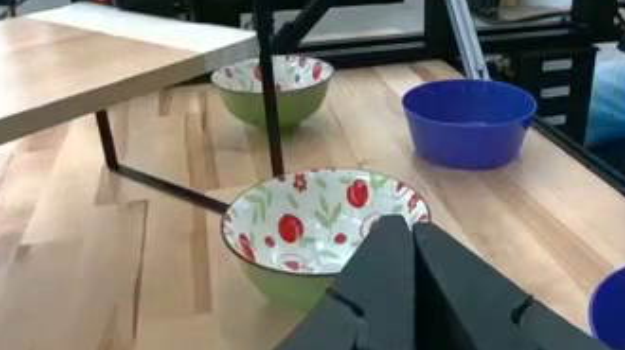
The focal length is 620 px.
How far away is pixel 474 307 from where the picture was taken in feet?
0.236

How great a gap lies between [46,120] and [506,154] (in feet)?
1.182

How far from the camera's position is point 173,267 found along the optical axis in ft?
1.373

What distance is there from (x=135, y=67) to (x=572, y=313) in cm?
28.2

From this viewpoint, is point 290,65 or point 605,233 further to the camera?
point 290,65

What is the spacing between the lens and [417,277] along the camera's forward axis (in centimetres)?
8.5

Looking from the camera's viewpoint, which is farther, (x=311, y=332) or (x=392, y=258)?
(x=392, y=258)

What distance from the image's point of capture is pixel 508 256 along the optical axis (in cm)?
40.0

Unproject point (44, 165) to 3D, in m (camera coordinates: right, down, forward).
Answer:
(-0.239, -0.009, 0.571)

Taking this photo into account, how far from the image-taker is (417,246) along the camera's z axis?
92mm

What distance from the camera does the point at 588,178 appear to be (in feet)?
1.552

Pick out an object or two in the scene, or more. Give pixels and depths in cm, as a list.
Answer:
- speckled bowl [324, 227]: 41.4 cm

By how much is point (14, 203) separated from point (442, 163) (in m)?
0.350

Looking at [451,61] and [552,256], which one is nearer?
[552,256]

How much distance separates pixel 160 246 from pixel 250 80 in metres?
0.234

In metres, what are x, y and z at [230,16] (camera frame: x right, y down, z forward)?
(-0.099, -0.195, 0.750)

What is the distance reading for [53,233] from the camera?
470 mm

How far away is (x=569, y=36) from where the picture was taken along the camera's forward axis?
0.818m
